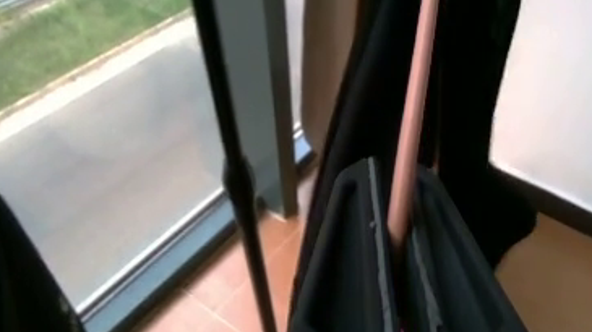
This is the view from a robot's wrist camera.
The z-distance from the camera to the surface at (x=200, y=2) is 29 centimetres.
The z-distance from the camera to the surface at (x=169, y=313) is 138 centimetres.
The z-distance from the camera to the surface at (x=584, y=198) is 141 centimetres.
The z-distance from the camera to the surface at (x=591, y=255) is 143 centimetres.
